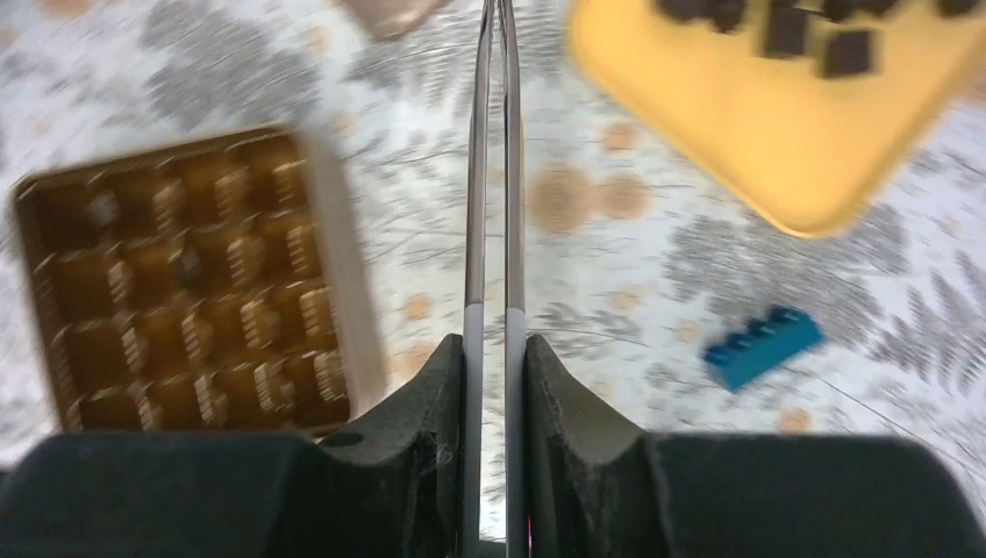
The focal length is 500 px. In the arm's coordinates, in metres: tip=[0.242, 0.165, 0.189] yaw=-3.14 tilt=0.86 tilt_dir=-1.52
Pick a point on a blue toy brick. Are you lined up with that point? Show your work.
Blue toy brick: pixel (778, 336)
Spot straight below the gripper: (513, 307)
Gap right in the picture ≈ 0.157 m
Gap up in the picture ≈ -0.015 m
Picture right, in the arm's axes = (cos(yaw), sin(yaw)) = (cos(-3.14), sin(-3.14)) = (-1.000, -0.002)
Picture up, in the arm's axes = (-sin(yaw), cos(yaw)) = (0.002, -1.000)
Move = gap right × picture right + gap up × picture up = 0.157 × (-1.000, -0.002) + (-0.015) × (0.002, -1.000) = (-0.157, 0.015) m
Goal = tip + move = (0.242, 0.165) + (-0.157, 0.015) = (0.085, 0.180) m
Distance to move = √((-0.157)² + 0.015²) = 0.158 m
Lined up (within 0.02 m)? 0.158 ≥ 0.02, so no
